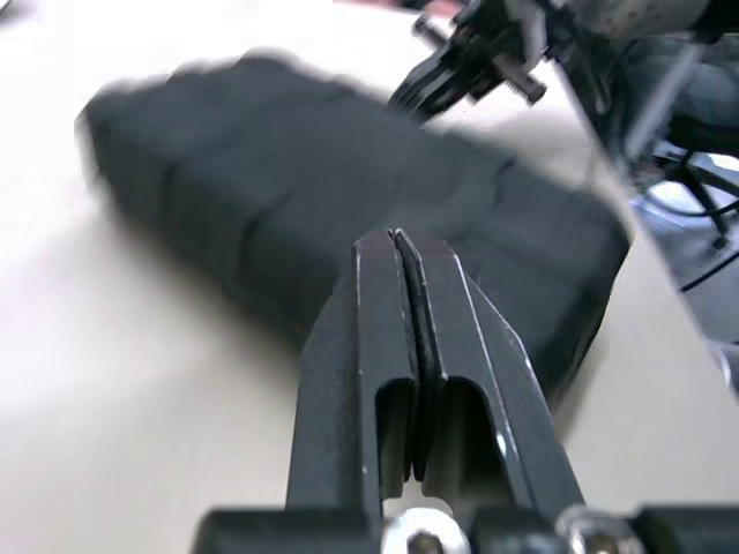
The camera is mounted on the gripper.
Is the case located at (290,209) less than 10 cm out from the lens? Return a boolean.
false
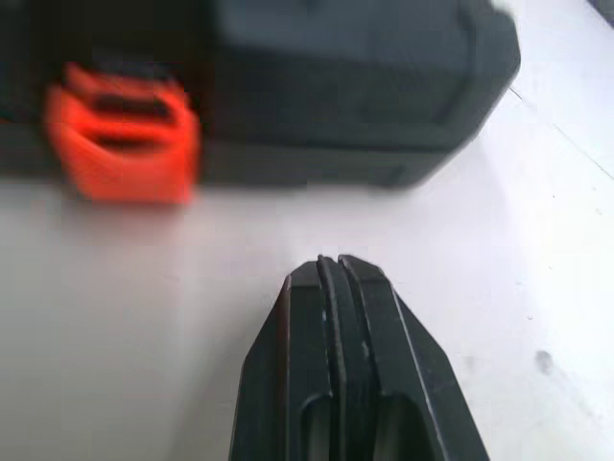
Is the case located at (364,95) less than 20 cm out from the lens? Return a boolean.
true
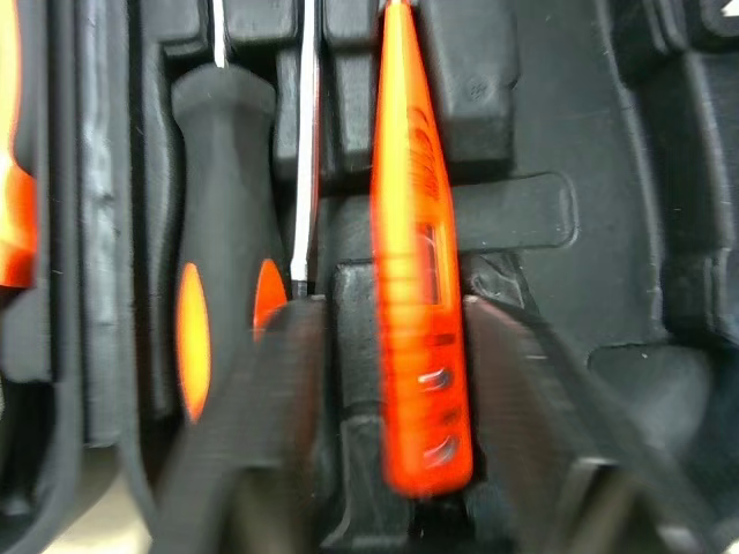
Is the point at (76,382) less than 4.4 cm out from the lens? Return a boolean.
false
